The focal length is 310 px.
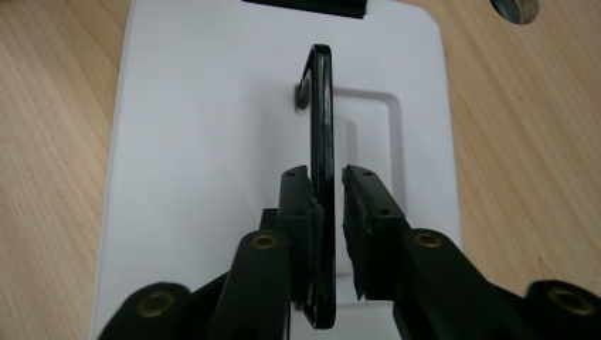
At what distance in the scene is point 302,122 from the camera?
0.159 meters

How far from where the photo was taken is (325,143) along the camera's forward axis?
0.095 m

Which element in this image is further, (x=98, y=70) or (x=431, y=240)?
(x=98, y=70)

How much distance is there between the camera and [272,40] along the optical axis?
163 millimetres

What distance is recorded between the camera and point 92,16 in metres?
0.171

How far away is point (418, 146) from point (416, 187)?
0.023 meters

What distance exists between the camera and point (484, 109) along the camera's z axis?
21.7 cm

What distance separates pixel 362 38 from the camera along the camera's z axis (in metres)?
0.174

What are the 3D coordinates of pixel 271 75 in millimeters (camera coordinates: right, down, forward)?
(-15, -49, 160)

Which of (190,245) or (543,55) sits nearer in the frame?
(190,245)

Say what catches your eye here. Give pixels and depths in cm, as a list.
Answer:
- lid (204, 142): 14.6 cm

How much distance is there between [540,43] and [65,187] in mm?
338

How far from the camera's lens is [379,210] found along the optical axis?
0.079 metres

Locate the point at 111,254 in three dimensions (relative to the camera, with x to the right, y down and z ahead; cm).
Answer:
(-8.1, 3.6, 13.1)

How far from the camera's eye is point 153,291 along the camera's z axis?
0.061 meters

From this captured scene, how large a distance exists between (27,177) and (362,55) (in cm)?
18.4

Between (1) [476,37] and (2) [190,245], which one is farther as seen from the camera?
(1) [476,37]

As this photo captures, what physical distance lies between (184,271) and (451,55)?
0.721ft
